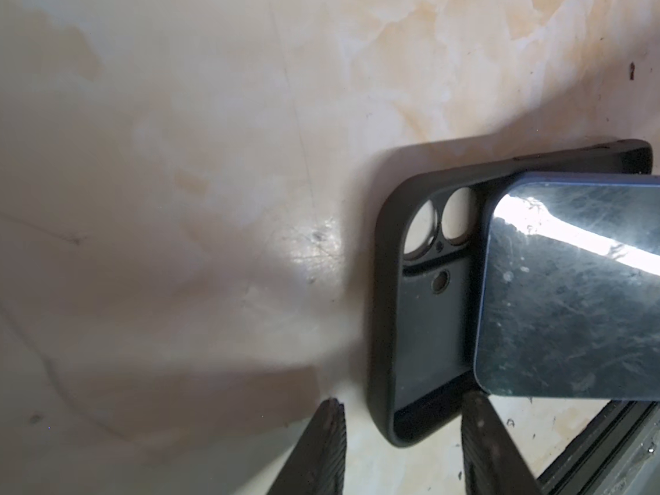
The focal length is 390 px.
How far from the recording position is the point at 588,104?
12.8cm

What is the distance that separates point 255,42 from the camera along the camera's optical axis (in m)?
0.071

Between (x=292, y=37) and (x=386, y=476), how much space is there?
0.121m

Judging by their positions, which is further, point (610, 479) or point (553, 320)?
point (610, 479)

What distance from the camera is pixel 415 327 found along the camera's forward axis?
110 mm

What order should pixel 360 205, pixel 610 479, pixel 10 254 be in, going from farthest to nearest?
pixel 610 479
pixel 360 205
pixel 10 254

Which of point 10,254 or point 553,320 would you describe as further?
point 553,320

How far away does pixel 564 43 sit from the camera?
11.2cm

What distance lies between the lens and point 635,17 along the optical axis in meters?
0.128

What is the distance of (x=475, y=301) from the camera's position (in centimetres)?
11.5

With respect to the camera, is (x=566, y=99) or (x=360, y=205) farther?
(x=566, y=99)

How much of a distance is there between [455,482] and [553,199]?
11.3 centimetres

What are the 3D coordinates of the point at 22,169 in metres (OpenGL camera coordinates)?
(-0.043, 0.011, -0.064)

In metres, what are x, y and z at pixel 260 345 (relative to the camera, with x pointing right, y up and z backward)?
(-0.014, -0.019, -0.092)

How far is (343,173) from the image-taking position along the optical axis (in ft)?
0.289

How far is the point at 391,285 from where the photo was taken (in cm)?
9.8

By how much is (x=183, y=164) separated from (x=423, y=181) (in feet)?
0.175

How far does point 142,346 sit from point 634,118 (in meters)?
0.195

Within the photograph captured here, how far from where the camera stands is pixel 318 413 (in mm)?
90

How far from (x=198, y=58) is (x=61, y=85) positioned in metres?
0.019

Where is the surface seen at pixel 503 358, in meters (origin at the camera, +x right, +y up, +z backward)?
(0.055, -0.032, -0.118)

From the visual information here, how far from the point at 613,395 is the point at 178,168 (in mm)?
139

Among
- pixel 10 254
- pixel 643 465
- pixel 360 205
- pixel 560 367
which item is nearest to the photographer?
pixel 10 254
